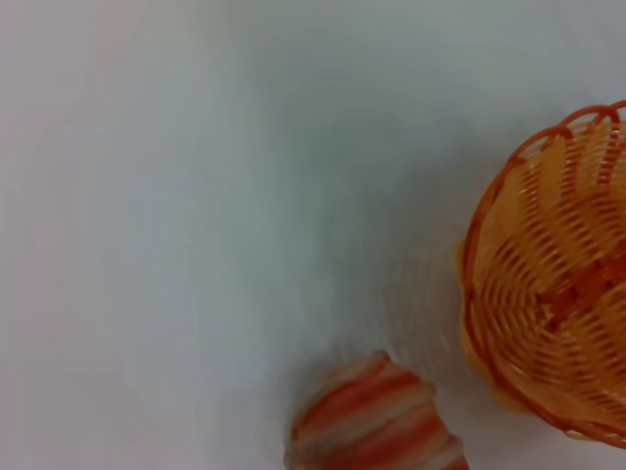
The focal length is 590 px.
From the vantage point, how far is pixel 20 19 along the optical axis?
253 millimetres

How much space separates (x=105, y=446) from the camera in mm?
208

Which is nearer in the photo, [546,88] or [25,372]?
[25,372]

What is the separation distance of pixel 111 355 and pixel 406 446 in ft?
0.357

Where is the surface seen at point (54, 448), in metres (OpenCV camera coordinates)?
(-0.085, 0.071, 0.203)

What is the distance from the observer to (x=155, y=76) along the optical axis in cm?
26.2

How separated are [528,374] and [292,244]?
0.375 ft

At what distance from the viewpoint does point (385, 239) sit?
0.879ft

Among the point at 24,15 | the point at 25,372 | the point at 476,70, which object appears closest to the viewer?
the point at 25,372

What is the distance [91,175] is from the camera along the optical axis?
0.784 ft

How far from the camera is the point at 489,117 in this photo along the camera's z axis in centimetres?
31.0

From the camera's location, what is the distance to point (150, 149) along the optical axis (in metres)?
0.250

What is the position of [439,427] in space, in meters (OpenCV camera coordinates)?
(0.048, 0.069, 0.217)

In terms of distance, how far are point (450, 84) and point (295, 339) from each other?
0.525 feet

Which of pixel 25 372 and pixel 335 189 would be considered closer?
pixel 25 372

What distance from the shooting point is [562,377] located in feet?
0.851

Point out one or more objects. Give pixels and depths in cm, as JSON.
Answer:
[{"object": "basket", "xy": [553, 295], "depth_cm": 27.1}]

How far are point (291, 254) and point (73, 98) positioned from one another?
0.363 feet
